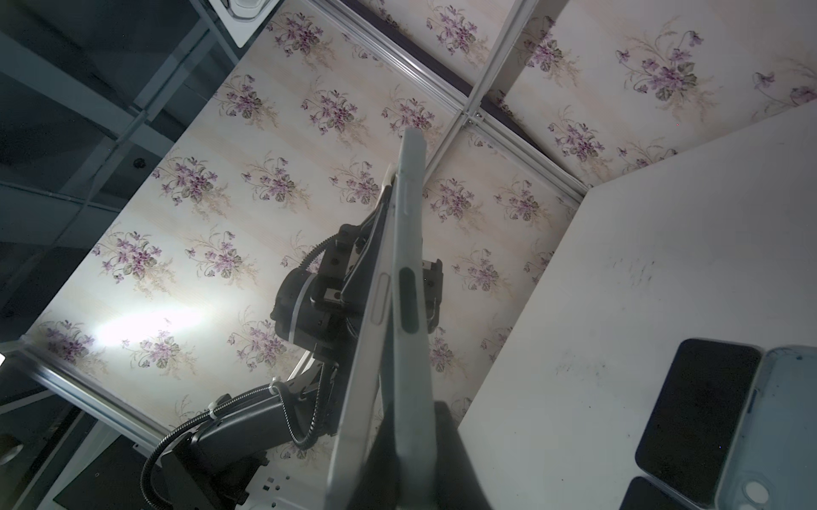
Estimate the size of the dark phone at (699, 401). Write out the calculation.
True span ≈ 14.5 cm
Endpoints: (671, 486), (719, 342)
Span in pixels = √((719 − 671)² + (486 − 342)²) = 152 px
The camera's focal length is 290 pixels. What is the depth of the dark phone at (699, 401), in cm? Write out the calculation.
Depth = focal length × true span / span in pixels = 290 × 14.5 / 152 = 27.7 cm
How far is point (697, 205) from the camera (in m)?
0.428
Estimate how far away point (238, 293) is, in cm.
70.3
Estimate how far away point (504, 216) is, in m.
0.797
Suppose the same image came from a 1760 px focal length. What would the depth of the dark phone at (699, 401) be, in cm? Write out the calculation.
Depth = focal length × true span / span in pixels = 1760 × 14.5 / 152 = 167.9 cm
